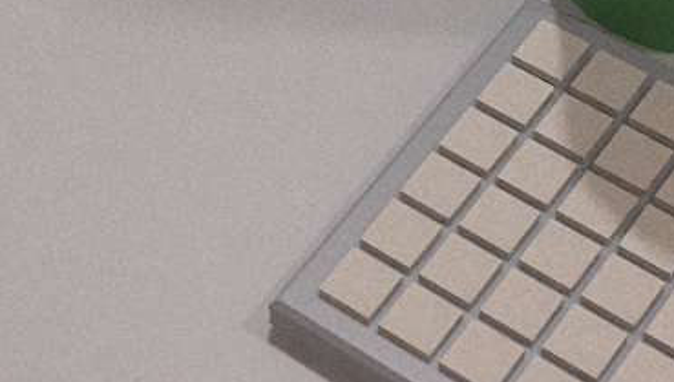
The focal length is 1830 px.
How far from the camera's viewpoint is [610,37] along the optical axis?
53.5 cm

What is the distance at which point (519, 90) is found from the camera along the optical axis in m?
0.520

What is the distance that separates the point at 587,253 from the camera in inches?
19.29

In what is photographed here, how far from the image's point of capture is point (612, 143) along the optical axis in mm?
510
